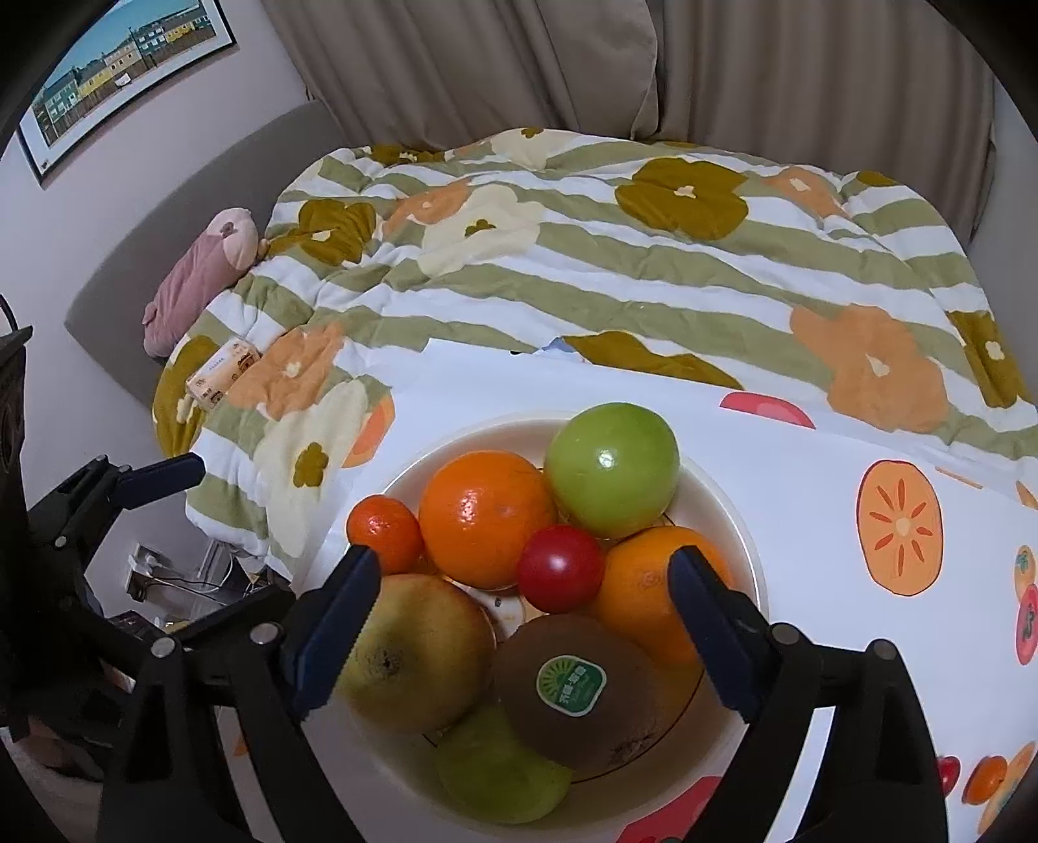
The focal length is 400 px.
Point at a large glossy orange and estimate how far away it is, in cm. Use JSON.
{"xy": [487, 519], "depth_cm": 15.4}
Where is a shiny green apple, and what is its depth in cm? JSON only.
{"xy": [612, 469], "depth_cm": 13.8}
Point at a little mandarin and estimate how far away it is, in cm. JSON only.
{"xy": [385, 532], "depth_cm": 15.9}
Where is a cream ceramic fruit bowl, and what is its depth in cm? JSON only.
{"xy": [734, 523], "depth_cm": 14.8}
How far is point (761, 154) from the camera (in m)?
0.716
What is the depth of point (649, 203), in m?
0.611
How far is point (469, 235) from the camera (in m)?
0.676
